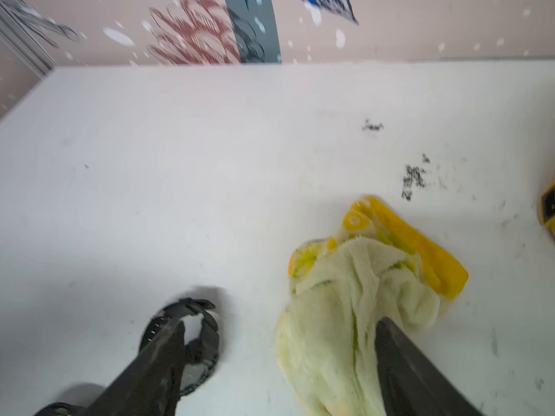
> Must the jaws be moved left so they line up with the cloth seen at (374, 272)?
No.
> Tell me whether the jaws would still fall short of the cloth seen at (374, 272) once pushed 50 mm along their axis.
Yes.
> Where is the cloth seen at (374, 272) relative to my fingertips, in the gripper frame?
Right 70 mm / down 53 mm / forward 83 mm.
